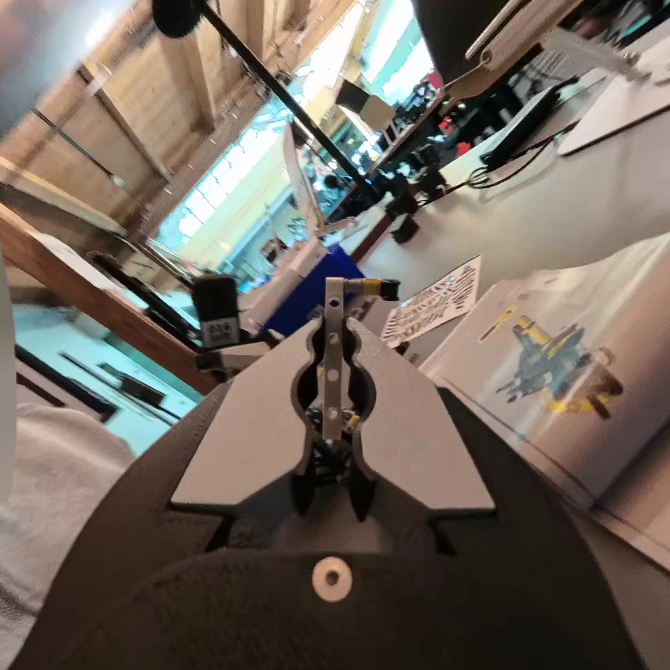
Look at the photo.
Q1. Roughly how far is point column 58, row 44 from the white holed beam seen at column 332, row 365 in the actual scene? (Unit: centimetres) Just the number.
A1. 294.5

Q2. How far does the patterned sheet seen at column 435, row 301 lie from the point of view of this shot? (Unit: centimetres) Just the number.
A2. 39.6

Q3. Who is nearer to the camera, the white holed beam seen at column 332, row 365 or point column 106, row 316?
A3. white holed beam seen at column 332, row 365

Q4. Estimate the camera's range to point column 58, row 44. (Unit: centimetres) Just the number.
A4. 198.1

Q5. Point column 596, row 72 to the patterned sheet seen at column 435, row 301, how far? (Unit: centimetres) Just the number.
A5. 44.4

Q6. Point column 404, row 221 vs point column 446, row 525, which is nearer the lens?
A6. point column 446, row 525

